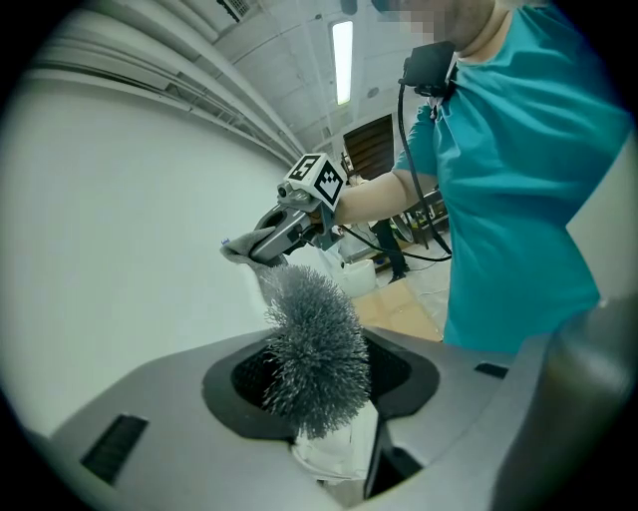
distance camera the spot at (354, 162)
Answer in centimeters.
370.2 cm
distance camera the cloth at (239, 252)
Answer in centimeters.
19.6 cm
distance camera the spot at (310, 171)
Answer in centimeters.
20.7 cm
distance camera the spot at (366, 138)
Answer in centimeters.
290.2 cm
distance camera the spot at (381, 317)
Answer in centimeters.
79.7 cm
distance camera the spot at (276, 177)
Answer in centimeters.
197.5 cm
